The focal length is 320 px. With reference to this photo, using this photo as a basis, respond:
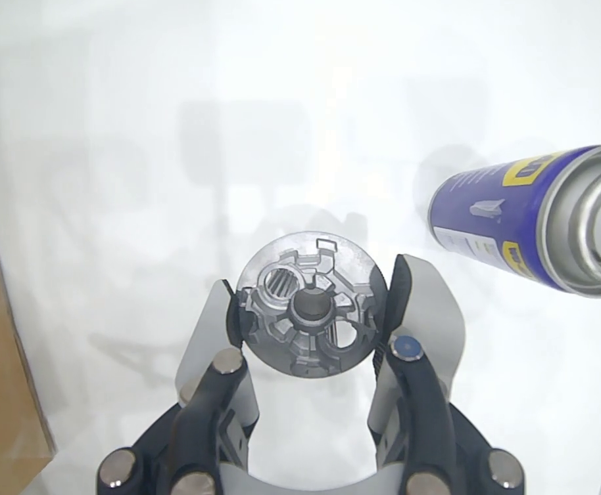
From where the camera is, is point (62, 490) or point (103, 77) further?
point (62, 490)

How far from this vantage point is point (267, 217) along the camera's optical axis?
0.599 feet

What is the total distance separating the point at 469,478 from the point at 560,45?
0.210 m

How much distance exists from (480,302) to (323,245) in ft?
0.417

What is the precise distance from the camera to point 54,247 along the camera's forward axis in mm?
195

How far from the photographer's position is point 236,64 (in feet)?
0.556

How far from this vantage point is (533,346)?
0.603 feet

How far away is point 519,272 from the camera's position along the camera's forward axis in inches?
4.15

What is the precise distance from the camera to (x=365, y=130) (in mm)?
170

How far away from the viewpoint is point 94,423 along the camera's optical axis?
21.6 cm

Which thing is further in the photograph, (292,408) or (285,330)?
(292,408)

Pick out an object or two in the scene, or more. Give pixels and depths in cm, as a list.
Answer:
- white tabletop (243,50): 16.8 cm
- blue spray can (507,230): 10.0 cm
- round grey metal disc (310,320): 10.8 cm

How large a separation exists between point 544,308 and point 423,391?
0.166 meters

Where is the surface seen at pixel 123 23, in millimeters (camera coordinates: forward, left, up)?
(170, 91, 114)

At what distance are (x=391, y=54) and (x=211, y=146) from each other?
107 mm

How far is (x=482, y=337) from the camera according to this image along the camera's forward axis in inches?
7.30

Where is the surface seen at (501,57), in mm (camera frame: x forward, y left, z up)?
(158, -105, 100)

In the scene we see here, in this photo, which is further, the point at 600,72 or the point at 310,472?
the point at 310,472
